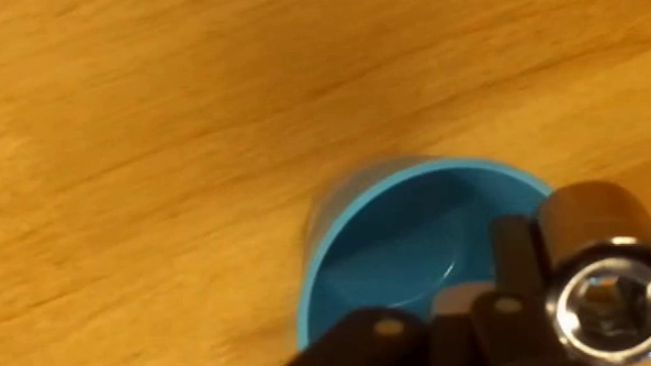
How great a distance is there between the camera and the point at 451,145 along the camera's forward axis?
0.891 feet

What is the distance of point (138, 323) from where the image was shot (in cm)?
27.0

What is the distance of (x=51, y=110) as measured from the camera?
10.11 inches

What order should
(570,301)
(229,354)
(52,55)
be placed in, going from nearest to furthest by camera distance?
(570,301), (52,55), (229,354)

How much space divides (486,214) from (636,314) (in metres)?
0.126

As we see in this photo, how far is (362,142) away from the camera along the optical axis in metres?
0.268

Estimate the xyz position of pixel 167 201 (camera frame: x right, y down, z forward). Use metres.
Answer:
(-0.048, 0.006, 0.265)

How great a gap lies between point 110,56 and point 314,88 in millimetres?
61

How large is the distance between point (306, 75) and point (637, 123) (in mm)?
119

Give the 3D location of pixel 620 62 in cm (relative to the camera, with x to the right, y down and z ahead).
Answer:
(10.4, -4.3, 27.3)

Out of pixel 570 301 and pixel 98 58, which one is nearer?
pixel 570 301

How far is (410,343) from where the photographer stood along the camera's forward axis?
0.377 ft

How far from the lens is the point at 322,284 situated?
0.883 ft

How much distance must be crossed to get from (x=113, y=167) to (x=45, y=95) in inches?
1.11

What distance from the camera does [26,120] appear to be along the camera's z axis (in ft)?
0.842

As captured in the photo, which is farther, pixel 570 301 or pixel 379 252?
pixel 379 252

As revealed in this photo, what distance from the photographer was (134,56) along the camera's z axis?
0.842 feet

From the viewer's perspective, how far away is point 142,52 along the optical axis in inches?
10.11

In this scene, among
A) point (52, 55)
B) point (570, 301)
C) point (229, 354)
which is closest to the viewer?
point (570, 301)

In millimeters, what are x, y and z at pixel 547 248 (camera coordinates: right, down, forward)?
(43, 13, 151)

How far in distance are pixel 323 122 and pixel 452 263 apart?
0.065 metres

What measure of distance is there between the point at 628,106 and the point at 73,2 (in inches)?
7.26

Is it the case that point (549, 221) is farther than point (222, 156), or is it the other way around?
point (222, 156)
